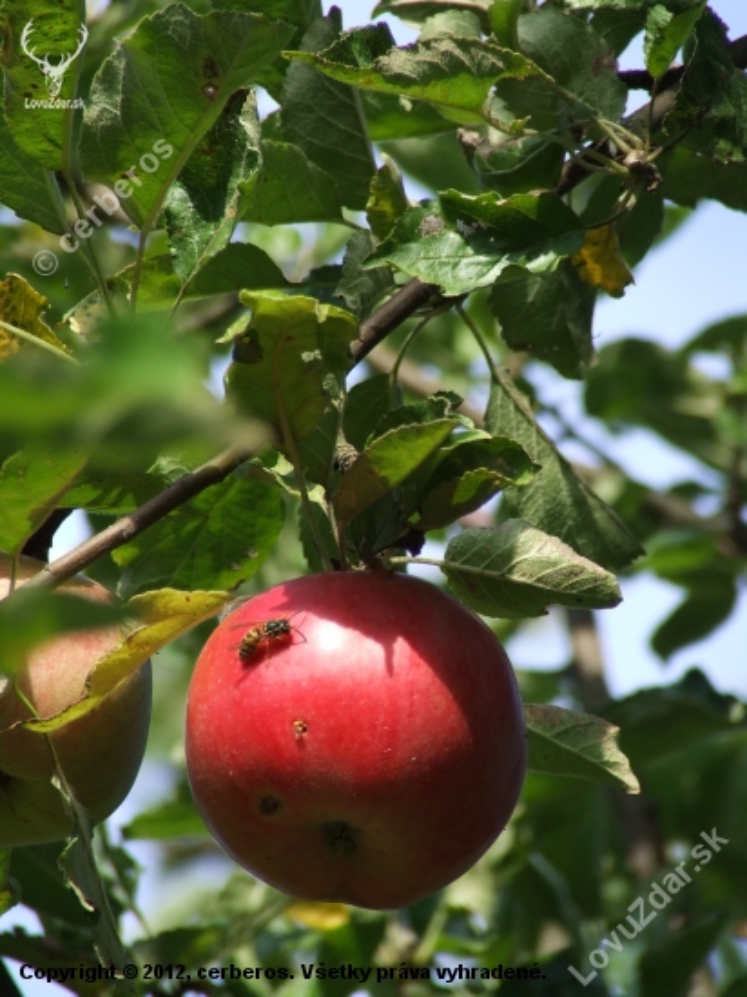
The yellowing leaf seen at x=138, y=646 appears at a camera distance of 40.8 cm.
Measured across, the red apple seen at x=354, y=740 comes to 7.2 cm.
